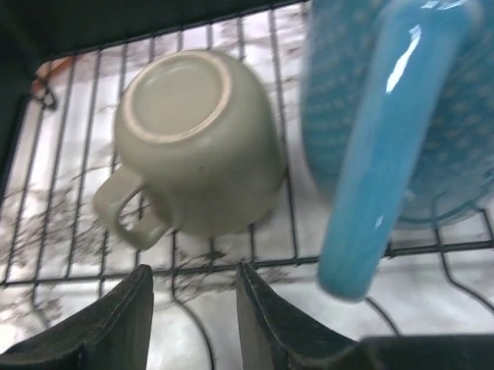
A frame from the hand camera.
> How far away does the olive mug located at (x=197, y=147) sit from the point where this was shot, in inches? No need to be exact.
The camera is 5 in from the olive mug located at (x=197, y=147).
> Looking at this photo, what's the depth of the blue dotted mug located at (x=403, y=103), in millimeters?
Looks like 72 mm.
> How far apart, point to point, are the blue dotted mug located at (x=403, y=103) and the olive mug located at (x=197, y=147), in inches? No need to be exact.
About 3 in apart.
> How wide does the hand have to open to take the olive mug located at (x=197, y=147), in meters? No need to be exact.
roughly 0.06 m
